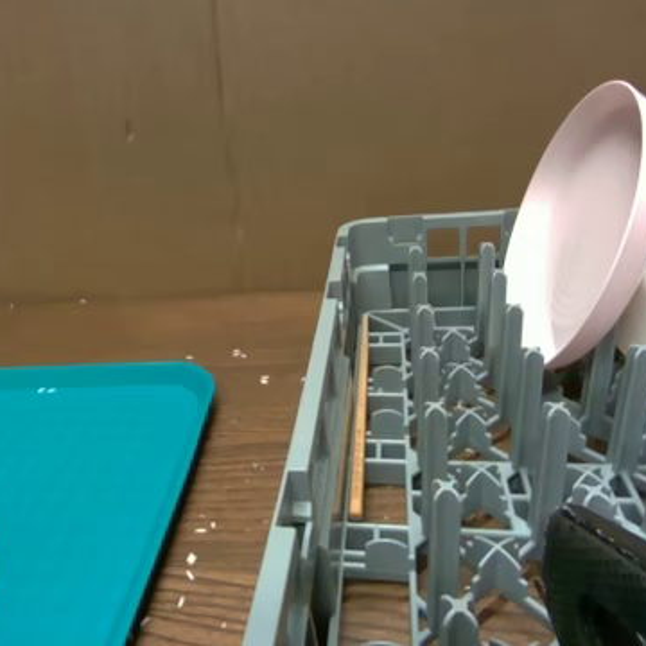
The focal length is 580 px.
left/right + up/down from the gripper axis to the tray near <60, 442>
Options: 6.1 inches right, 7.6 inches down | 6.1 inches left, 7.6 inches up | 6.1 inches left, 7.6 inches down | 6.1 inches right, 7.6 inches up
6.1 inches left, 7.6 inches down
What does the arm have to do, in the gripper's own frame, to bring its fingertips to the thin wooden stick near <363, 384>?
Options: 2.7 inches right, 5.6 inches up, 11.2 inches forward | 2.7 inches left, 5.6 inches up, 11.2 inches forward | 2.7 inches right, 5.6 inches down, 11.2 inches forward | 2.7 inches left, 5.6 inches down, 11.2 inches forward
2.7 inches right, 5.6 inches down, 11.2 inches forward
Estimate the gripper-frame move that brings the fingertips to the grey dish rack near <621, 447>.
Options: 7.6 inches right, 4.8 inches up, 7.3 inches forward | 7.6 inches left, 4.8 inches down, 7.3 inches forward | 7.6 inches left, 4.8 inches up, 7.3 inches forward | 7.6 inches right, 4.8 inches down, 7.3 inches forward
7.6 inches right, 4.8 inches down, 7.3 inches forward
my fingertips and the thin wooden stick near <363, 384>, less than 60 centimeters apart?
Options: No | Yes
Yes
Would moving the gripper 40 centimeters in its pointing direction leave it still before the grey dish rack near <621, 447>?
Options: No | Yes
No
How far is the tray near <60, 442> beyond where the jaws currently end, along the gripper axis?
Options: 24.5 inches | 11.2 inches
11.2 inches
